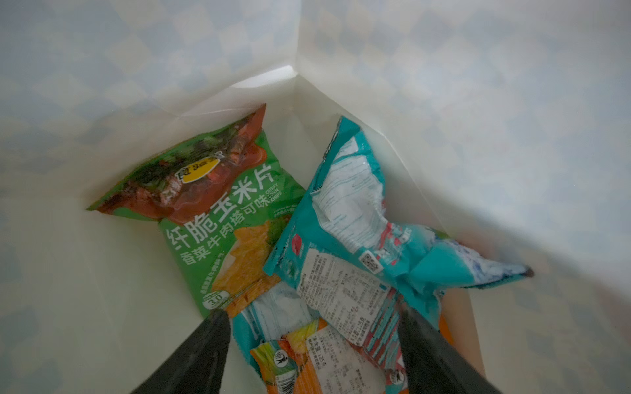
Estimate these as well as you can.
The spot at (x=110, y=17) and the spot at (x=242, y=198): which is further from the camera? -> the spot at (x=242, y=198)
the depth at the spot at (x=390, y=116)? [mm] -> 126 mm
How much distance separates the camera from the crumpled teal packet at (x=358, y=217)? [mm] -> 133 mm
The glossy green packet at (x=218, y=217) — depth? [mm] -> 151 mm
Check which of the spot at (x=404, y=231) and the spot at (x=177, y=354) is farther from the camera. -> the spot at (x=404, y=231)
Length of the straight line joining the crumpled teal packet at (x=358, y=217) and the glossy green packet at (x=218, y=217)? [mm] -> 95 mm
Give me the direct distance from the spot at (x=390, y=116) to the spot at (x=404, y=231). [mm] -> 62 mm
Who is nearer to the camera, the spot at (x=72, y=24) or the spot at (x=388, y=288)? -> the spot at (x=72, y=24)
